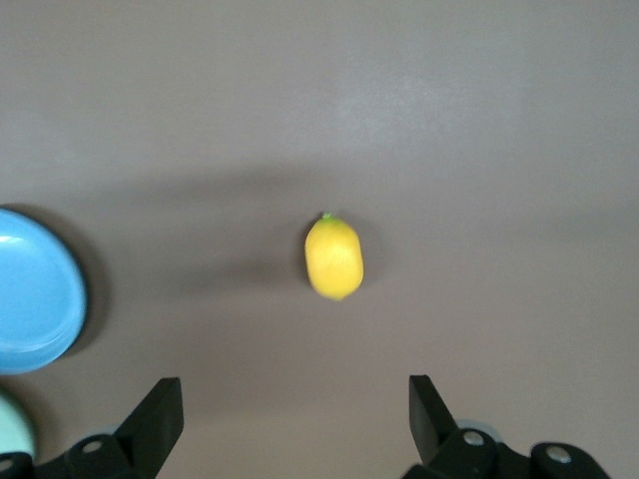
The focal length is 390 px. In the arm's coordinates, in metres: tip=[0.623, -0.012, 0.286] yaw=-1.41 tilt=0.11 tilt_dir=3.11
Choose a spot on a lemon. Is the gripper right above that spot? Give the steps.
Lemon: pixel (334, 258)
Where the gripper would land: (314, 246)
Offset right in the picture: about 0.021 m
Offset up in the picture: about -0.012 m
Picture right, in the arm's axes = (cos(yaw), sin(yaw)) = (cos(-1.41), sin(-1.41)) = (0.160, -0.987)
Picture up, in the arm's axes = (-sin(yaw), cos(yaw)) = (0.987, 0.160)
Move = offset right * picture right + offset up * picture up = 0.021 * (0.160, -0.987) + (-0.012) * (0.987, 0.160) = (-0.008, -0.023) m
Target = tip + move = (0.623, -0.012) + (-0.008, -0.023) = (0.615, -0.035) m
Distance to move = sqrt((-0.008)^2 + (-0.023)^2) = 0.024 m
Lined up (within 0.02 m)? 0.024 >= 0.02, so no
